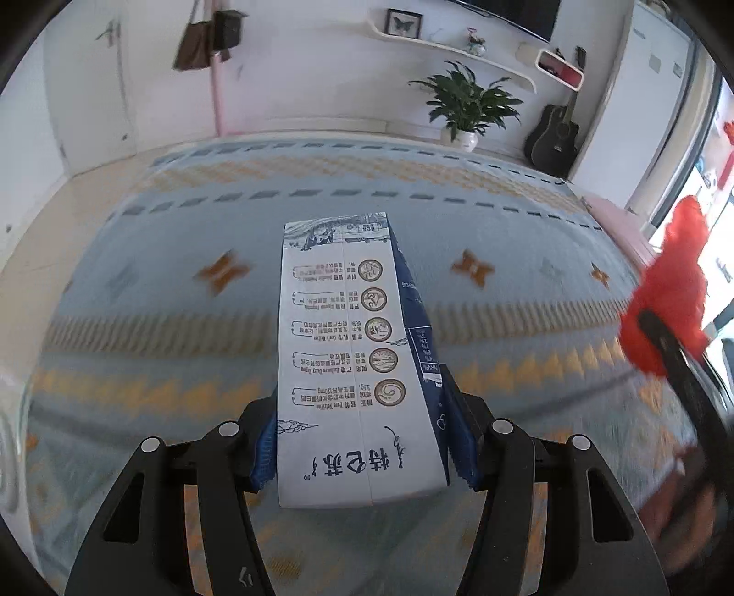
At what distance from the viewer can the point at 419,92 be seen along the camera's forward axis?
1.199 meters

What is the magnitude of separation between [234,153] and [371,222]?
0.904ft

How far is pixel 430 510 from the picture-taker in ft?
0.376

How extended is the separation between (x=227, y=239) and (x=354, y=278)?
0.141m

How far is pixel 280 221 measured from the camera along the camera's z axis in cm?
22.8

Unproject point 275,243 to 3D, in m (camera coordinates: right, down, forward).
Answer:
(-0.073, -0.047, 0.211)

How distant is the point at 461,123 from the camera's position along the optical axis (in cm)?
113.4

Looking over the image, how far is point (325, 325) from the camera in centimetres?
11.3

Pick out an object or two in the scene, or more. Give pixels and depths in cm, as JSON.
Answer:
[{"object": "plant", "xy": [467, 103], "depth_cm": 100.9}]

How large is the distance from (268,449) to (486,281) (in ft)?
0.661

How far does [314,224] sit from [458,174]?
271mm

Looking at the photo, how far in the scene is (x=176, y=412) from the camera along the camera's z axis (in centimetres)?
12.4

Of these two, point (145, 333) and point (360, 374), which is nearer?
point (360, 374)

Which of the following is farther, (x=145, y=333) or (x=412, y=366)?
(x=145, y=333)

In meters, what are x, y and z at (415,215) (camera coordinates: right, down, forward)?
(0.044, -0.084, 0.258)

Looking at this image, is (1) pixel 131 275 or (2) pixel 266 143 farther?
(2) pixel 266 143

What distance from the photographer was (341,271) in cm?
12.9

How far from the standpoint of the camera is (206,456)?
58 millimetres
